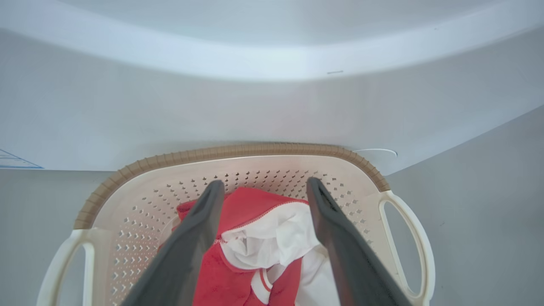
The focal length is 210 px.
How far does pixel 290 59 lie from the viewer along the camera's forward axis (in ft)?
0.397

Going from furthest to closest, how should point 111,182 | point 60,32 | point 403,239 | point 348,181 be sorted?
point 403,239 > point 348,181 > point 111,182 > point 60,32

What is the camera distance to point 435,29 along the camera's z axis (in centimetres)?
10.8

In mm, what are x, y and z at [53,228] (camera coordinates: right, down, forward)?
(-271, 100, 243)

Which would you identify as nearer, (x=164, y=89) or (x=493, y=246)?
(x=164, y=89)

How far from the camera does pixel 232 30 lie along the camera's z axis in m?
0.105

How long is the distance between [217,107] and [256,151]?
70 mm

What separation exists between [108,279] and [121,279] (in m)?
0.021

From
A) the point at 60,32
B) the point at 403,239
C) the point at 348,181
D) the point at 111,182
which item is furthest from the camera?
the point at 403,239

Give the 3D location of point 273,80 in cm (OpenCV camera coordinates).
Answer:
(0.2, -4.2, 12.7)

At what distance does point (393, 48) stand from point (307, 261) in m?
0.266

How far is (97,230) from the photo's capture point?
163 millimetres

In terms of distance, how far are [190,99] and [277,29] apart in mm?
68

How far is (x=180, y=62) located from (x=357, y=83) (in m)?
0.106

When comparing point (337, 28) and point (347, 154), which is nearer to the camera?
point (337, 28)

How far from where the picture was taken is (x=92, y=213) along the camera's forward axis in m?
0.157

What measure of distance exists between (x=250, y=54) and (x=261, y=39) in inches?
0.40

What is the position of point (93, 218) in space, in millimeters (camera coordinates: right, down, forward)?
(-140, 55, 158)

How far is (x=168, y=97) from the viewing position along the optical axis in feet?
0.423

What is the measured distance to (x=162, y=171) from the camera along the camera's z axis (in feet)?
0.601

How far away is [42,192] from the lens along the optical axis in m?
0.256

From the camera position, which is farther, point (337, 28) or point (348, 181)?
point (348, 181)

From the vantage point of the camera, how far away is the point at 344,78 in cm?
12.6
